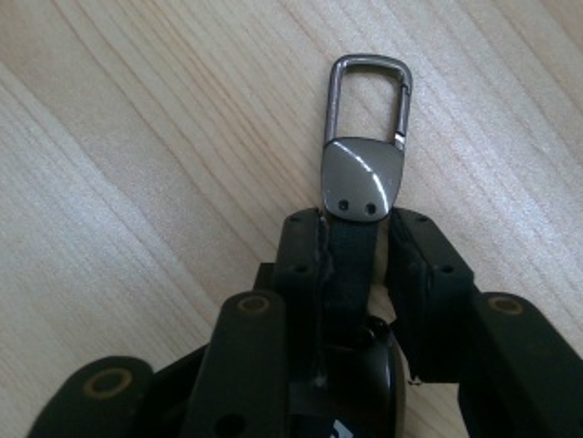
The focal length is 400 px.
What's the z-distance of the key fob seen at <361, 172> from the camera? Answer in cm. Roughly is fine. 10
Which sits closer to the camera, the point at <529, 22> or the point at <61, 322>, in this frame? point at <529, 22>
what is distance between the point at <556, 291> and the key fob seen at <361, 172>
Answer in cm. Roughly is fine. 7
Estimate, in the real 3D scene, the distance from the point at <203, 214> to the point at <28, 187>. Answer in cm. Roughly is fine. 5
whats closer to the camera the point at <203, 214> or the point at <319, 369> point at <319, 369>
